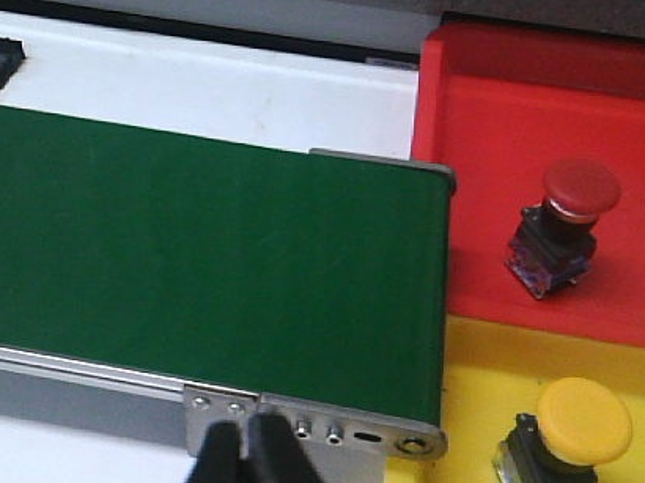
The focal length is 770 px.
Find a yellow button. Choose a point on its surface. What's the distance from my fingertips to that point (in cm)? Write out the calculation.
Where the fingertips would meet: at (263, 480), depth: about 11.7 cm
Yellow button: at (586, 427), depth: about 31.6 cm
Ahead = object depth - fingertip depth = 31.6 - 11.7 = 19.9 cm
Right of the fingertips: about 13.5 cm
Down from the fingertips: about 3.2 cm
Distance = sqrt(ahead^2 + right^2 + down^2) = sqrt(19.9^2 + 13.5^2 + 3.2^2) = 24.3 cm
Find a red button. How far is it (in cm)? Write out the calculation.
Location: (582, 188)
Edges: (545, 188), (620, 188)
Size in pixels = 620 - 545 = 75 px
Physical size: about 3.7 cm
Depth = focal length * physical size / size in pixels = 770 * 3.7 / 75 = 38.0 cm
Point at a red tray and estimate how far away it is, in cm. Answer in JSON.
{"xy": [516, 98], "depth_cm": 54.8}
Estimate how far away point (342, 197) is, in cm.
39.8
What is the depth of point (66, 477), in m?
0.378
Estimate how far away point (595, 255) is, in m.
0.463
